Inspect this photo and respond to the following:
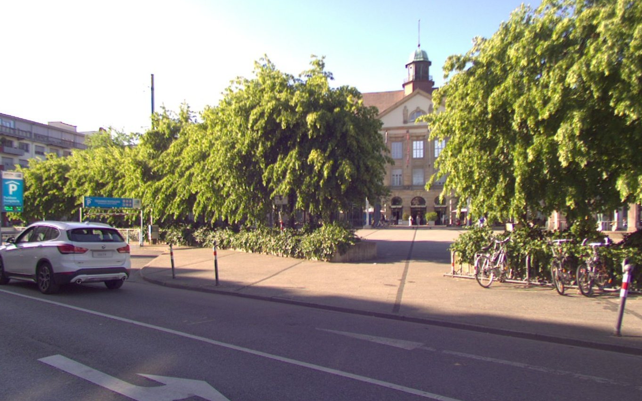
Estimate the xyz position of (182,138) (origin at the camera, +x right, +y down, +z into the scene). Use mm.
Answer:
(-7450, -3247, 24751)

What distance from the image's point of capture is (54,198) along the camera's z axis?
40566 millimetres

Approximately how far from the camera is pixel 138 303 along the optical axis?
9.85m

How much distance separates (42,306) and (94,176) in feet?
100

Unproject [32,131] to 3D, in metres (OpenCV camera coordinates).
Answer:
(-49.02, -11.52, 76.21)

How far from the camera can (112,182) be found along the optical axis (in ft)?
115

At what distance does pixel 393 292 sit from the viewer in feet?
37.6

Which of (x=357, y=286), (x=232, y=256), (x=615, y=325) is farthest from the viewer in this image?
(x=232, y=256)

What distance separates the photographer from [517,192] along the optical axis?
11.2 m

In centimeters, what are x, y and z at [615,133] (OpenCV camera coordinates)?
(598, -132, 1023)

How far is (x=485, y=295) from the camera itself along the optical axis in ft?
34.6

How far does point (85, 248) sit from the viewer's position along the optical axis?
9.05 m

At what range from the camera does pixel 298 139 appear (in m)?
17.4

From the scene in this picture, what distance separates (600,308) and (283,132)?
11052mm

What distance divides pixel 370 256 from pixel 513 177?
6.99m

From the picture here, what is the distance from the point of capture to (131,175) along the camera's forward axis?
28496mm

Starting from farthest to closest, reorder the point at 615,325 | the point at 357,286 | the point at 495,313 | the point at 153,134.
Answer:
the point at 153,134 > the point at 357,286 > the point at 495,313 > the point at 615,325

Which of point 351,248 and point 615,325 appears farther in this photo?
point 351,248

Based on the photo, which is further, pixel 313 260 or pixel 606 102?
pixel 313 260

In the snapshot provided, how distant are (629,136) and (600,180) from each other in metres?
1.17

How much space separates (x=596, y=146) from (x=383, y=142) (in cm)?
801

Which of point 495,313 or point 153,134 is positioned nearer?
point 495,313

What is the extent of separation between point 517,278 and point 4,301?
38.7 ft
